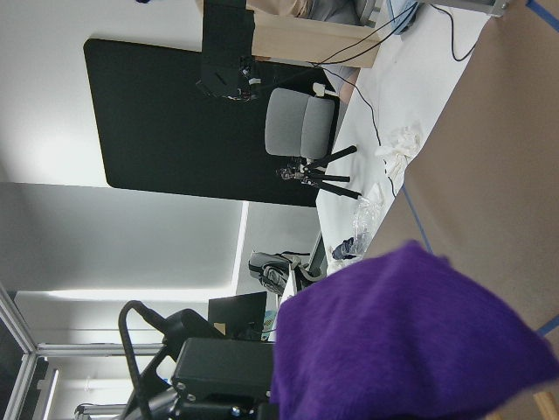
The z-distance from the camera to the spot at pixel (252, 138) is 299.8 cm.
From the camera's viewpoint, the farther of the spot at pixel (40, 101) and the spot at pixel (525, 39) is the spot at pixel (40, 101).
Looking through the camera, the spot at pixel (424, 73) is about 99.7 cm away.
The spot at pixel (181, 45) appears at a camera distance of 258.8 cm.
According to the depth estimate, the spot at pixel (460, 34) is 86.0 cm from the camera.
